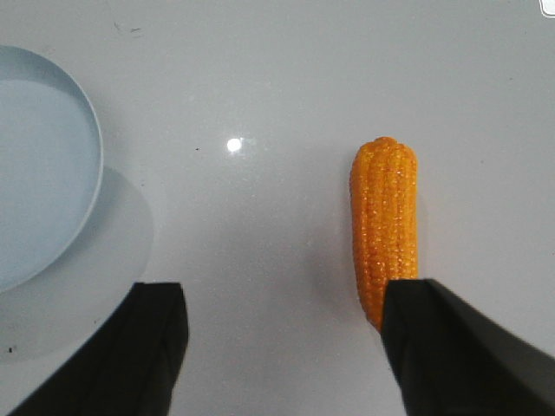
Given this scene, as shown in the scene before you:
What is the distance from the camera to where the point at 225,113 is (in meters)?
0.38

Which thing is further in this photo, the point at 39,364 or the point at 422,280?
the point at 39,364

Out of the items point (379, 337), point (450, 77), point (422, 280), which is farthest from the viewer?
point (450, 77)

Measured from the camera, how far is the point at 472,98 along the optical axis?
35.7cm

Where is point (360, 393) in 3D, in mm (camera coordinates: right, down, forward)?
(55, 126, 279)

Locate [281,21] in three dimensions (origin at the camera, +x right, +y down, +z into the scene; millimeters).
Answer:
(6, -171, 414)

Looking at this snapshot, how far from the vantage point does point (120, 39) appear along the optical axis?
16.82 inches

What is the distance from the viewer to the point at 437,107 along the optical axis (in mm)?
358

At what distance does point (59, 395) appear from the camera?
0.07 metres

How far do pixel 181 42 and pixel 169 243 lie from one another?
8.04 inches

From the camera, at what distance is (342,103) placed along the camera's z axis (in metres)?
0.37

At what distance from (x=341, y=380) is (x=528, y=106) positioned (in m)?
0.26

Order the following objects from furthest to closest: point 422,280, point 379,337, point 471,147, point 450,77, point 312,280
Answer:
1. point 450,77
2. point 471,147
3. point 312,280
4. point 379,337
5. point 422,280

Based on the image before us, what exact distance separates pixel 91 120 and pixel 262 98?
0.15m

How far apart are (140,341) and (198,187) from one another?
0.882 ft

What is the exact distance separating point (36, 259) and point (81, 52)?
21.0 cm

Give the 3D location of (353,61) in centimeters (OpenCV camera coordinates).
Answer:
(7.1, -12.2, 38.5)

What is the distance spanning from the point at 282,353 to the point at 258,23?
30.2cm

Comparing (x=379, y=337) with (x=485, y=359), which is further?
(x=379, y=337)

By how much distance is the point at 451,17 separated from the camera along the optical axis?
393 mm

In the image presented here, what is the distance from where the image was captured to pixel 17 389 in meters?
0.30

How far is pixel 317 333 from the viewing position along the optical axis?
0.30m

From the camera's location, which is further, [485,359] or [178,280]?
[178,280]
